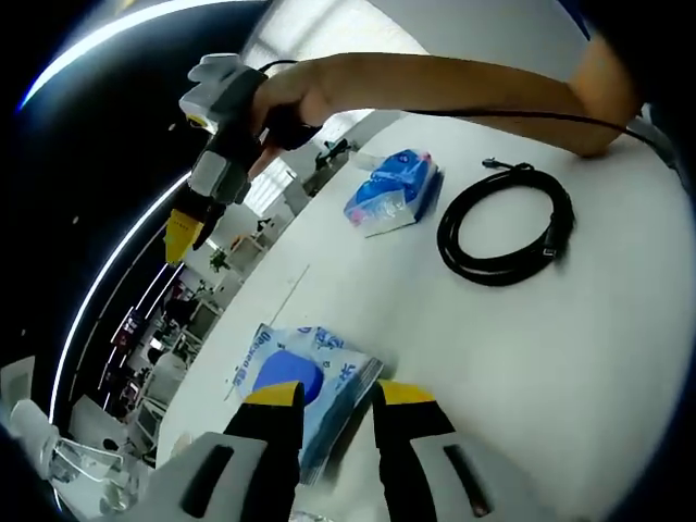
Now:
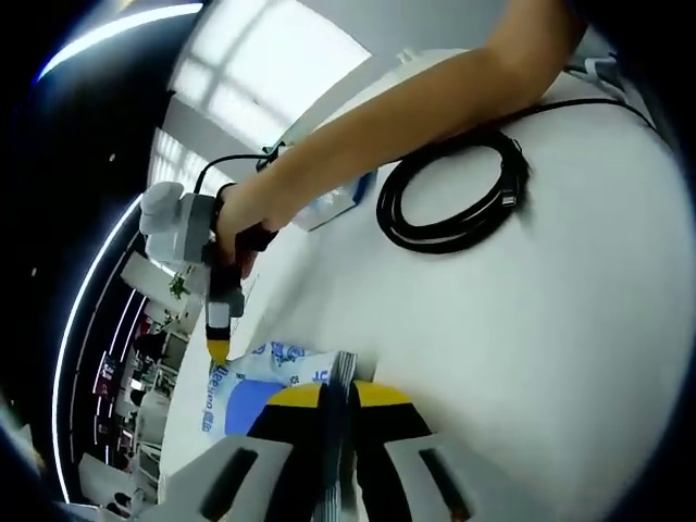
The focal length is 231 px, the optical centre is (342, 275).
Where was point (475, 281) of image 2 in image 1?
[508, 315]
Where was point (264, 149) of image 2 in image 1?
[326, 144]
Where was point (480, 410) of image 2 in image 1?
[486, 427]
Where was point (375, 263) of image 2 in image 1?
[424, 281]
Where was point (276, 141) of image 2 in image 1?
[338, 138]
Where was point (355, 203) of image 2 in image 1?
[415, 221]
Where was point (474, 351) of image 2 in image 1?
[493, 376]
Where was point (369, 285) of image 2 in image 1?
[415, 299]
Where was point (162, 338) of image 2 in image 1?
[193, 306]
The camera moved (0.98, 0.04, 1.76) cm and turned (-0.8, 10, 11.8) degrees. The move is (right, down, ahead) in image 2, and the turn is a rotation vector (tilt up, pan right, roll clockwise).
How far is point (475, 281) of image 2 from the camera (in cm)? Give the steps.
In image 1: (508, 315)
Lens distortion: too large to triangulate
Depth ≈ 11.2 cm
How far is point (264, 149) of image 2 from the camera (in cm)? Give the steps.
In image 1: (326, 144)
Lens distortion: too large to triangulate
Depth ≈ 192.4 cm
